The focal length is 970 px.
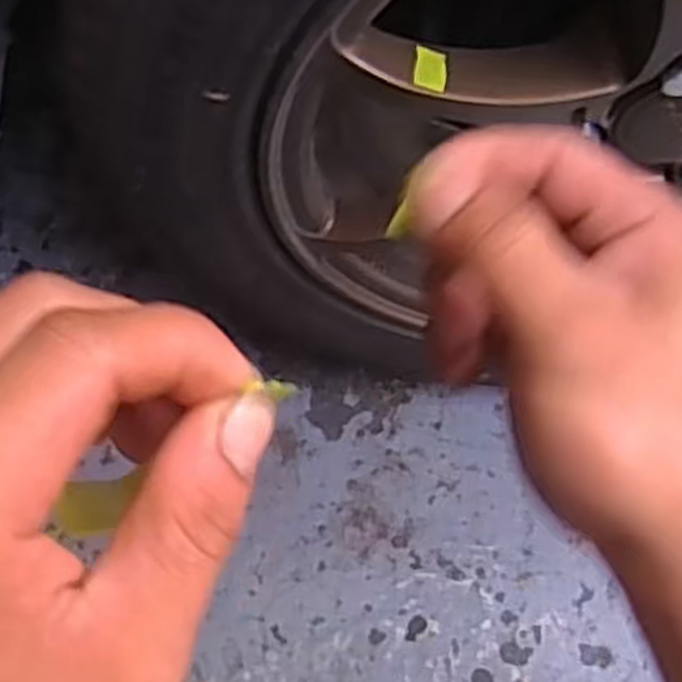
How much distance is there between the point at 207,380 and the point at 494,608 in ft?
1.680

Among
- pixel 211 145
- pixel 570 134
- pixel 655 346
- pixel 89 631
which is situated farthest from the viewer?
pixel 211 145

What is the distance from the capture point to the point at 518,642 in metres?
0.651

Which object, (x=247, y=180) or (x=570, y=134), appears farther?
(x=247, y=180)

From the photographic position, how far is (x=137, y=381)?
0.595ft

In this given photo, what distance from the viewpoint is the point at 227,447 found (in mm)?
198

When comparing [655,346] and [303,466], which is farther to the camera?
[303,466]

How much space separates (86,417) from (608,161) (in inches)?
6.41

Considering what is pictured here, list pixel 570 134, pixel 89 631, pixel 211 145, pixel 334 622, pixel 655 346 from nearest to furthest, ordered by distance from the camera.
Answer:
pixel 89 631 < pixel 655 346 < pixel 570 134 < pixel 211 145 < pixel 334 622

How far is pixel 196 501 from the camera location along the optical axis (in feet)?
0.623

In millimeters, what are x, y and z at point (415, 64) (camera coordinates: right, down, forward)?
(31, -115, 397)

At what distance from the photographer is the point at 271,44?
14.58 inches

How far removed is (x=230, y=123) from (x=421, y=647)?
38.8cm

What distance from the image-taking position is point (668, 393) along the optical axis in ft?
0.790

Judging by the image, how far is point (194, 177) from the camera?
0.440 metres

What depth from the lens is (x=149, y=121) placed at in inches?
15.91

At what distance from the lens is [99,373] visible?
0.173m

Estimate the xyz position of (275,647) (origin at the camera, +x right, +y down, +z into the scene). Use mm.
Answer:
(-43, 199, 639)

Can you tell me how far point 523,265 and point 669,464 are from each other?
0.196 ft

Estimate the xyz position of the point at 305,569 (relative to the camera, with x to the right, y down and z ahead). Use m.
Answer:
(-0.024, 0.154, 0.663)

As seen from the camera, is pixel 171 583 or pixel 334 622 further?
pixel 334 622

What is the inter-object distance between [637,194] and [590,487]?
7.9 centimetres

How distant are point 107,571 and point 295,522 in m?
0.497
